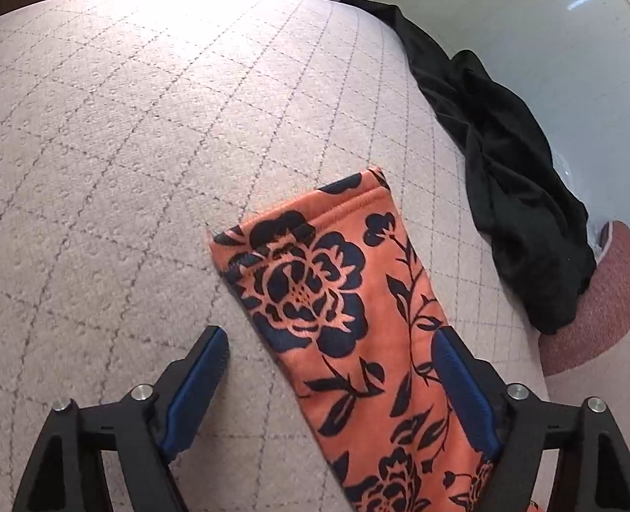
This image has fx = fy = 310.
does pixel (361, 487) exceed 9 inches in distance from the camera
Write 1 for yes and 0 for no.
0
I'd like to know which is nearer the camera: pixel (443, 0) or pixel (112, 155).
pixel (112, 155)
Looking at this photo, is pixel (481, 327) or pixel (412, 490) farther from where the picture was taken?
pixel (481, 327)
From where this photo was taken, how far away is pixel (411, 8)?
20.8 inches
